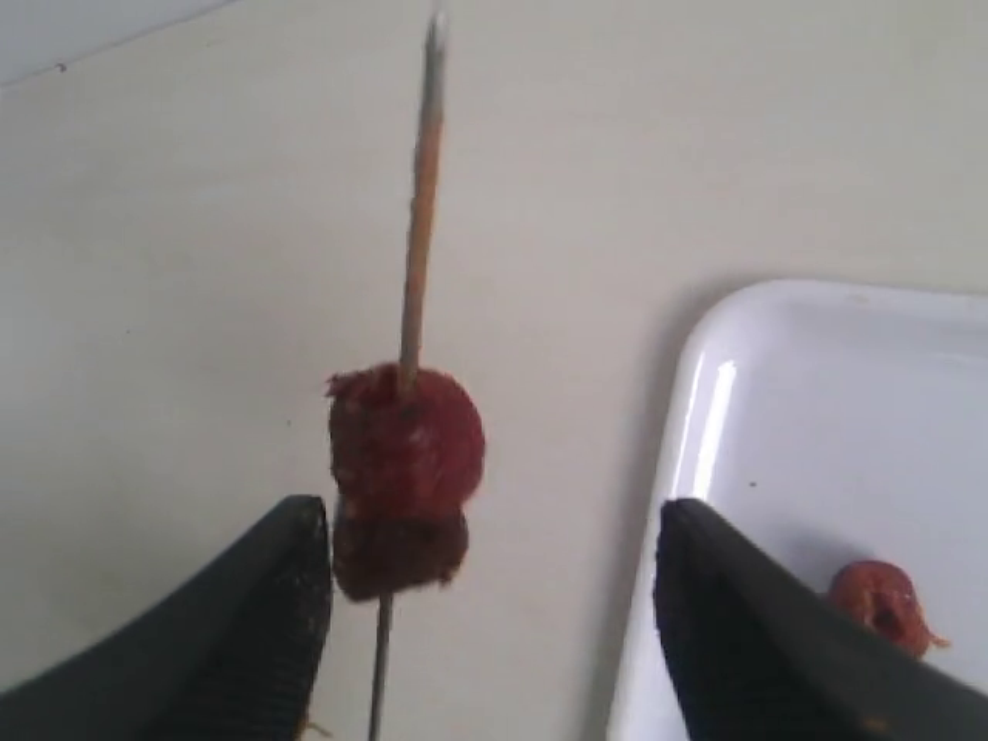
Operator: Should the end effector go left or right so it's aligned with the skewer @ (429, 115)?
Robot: Left.
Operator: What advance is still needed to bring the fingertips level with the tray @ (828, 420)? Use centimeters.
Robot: Around 9.8 centimeters.
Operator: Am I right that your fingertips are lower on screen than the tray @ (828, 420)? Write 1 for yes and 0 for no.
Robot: 1.
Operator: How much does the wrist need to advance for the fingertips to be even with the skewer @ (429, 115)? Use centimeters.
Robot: Around 25.7 centimeters.
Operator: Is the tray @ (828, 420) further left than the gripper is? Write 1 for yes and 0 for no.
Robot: 0
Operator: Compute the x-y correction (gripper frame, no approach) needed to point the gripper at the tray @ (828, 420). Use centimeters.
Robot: Right 10.0 centimeters and down 2.8 centimeters.
